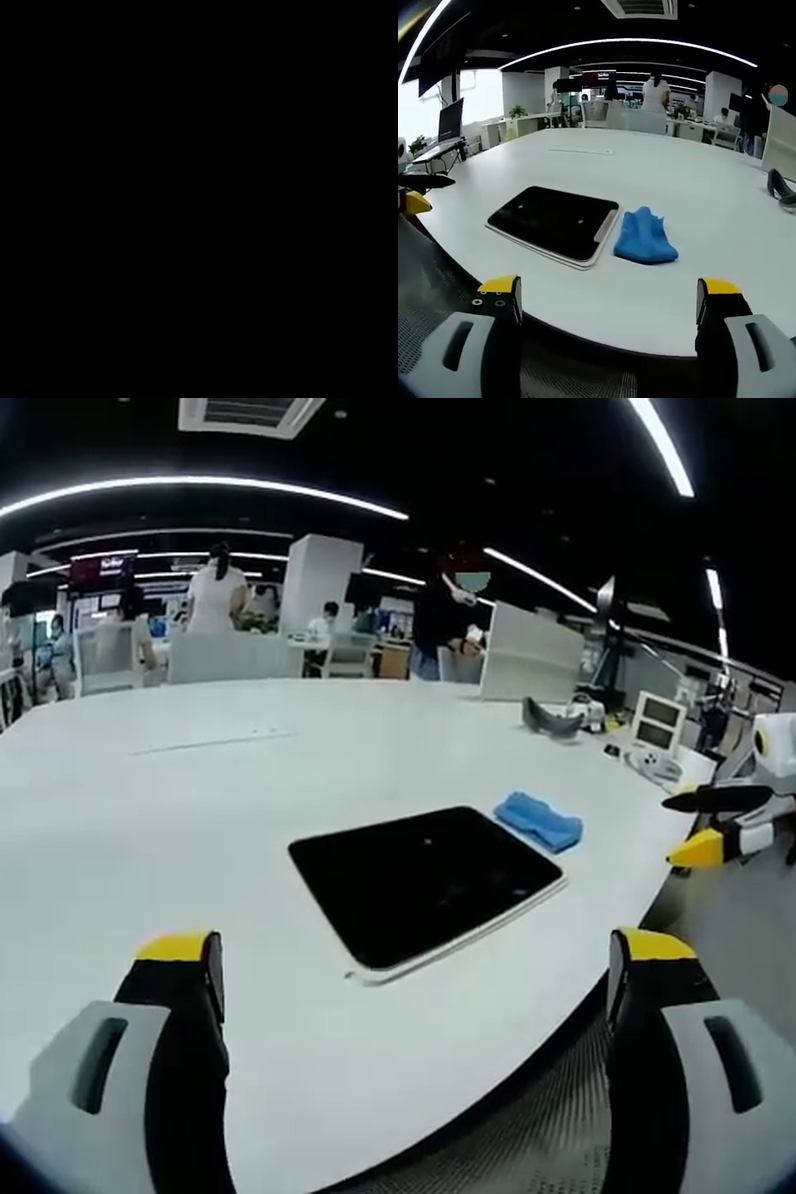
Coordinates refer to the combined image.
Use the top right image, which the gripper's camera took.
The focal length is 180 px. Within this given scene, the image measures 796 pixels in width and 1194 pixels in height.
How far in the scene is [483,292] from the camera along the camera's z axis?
75 mm

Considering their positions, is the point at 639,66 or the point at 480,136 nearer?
the point at 480,136

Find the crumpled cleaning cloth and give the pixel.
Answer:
(644,237)

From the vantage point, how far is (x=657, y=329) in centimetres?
13.7

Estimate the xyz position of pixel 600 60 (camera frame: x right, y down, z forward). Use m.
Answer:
(0.102, -4.558, 4.405)

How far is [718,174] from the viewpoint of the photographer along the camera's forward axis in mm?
501

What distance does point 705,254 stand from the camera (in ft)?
0.722

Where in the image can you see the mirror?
(553, 221)

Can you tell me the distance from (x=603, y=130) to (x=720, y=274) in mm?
1148

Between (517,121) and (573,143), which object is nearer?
(573,143)

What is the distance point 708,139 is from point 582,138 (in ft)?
8.105

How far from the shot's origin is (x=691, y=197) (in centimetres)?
36.6

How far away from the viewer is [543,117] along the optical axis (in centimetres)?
344.5

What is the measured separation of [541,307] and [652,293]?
13.2cm

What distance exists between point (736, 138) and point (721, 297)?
311.9 cm

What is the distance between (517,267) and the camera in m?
0.213

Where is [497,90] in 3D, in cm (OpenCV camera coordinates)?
(-286.7, -310.9, 369.6)

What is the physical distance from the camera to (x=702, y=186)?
413 mm

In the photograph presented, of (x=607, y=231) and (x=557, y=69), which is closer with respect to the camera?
(x=607, y=231)
